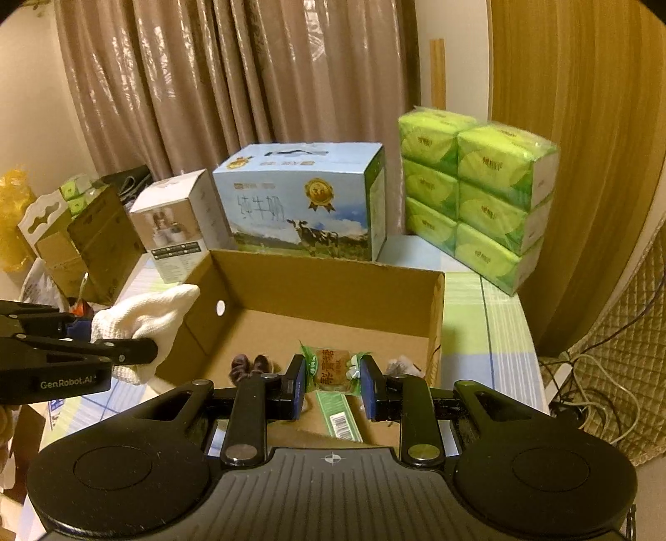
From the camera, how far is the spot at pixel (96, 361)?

0.132 m

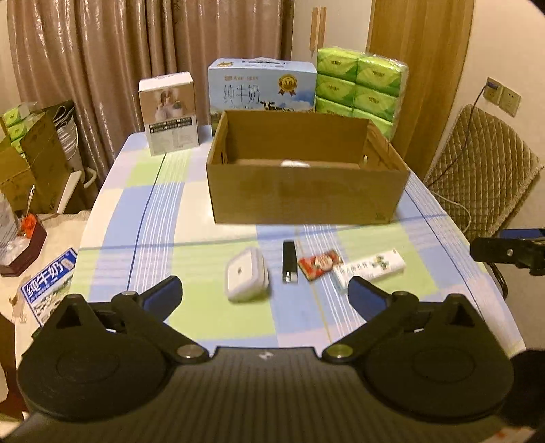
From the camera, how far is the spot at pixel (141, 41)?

1.027 m

